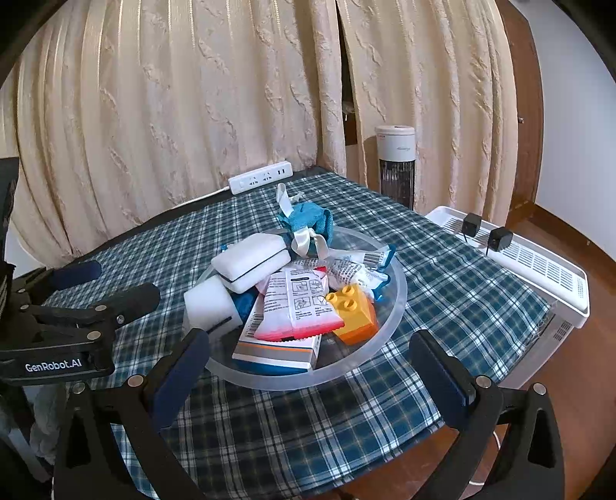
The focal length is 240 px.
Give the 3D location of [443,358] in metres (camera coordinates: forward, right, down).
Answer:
(0.075, 0.052, 0.038)

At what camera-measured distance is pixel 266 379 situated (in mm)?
146

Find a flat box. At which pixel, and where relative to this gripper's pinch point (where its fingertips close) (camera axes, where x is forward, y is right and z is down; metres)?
[276, 351], offset (0.041, -0.026, 0.033)

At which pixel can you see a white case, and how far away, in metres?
(250, 261), 0.196 metres

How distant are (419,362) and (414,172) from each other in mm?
698

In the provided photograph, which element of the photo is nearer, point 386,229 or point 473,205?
point 386,229

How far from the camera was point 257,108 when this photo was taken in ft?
1.762

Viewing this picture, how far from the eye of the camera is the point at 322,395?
0.164 metres

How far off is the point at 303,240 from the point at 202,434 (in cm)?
19.4

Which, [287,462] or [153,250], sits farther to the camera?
[153,250]

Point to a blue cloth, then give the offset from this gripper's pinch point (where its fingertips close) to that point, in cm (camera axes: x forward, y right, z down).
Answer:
[308, 219], offset (8.1, -0.1, -7.4)

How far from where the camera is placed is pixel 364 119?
2.043ft

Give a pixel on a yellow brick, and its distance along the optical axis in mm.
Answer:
(352, 310), 176 mm

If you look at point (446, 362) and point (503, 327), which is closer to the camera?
point (446, 362)

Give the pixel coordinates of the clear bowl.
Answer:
(397, 304)

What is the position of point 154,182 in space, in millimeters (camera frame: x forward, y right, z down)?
(544, -437, -222)

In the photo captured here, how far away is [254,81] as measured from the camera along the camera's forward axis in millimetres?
487

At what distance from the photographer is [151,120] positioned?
43.4 centimetres

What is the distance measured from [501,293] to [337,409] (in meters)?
0.211

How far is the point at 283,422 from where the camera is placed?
149 mm

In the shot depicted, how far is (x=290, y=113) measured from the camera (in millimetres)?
578

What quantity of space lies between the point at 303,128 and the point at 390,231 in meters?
0.463
